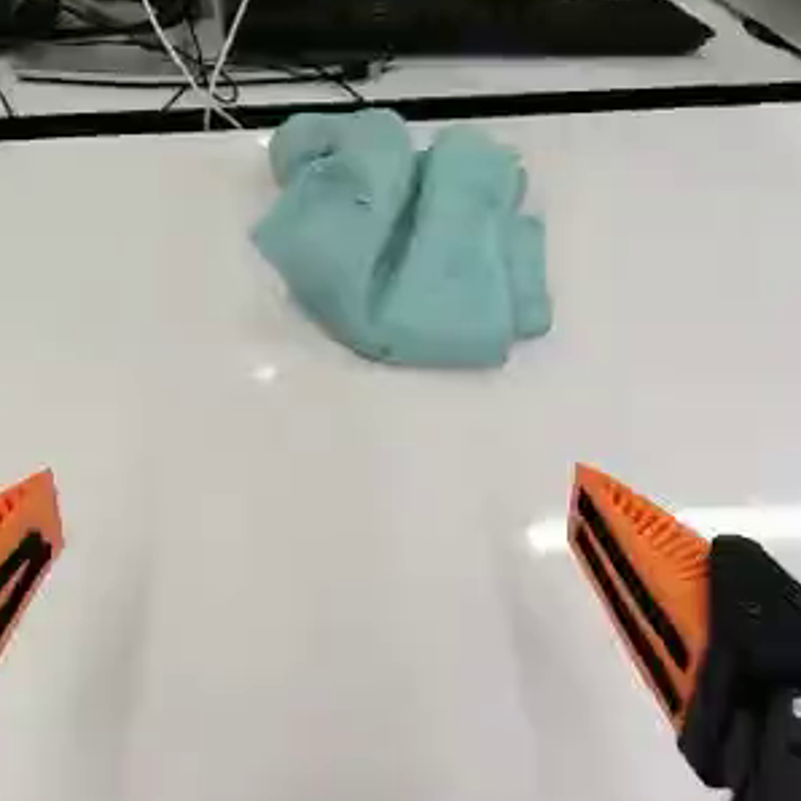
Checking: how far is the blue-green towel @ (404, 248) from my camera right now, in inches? 15.0 in, roughly.
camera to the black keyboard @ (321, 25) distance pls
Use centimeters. I'd estimate 57.2 cm.
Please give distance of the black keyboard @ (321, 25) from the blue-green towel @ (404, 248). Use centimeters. Somewhere around 30.2 cm.
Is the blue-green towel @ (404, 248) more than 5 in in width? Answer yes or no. yes
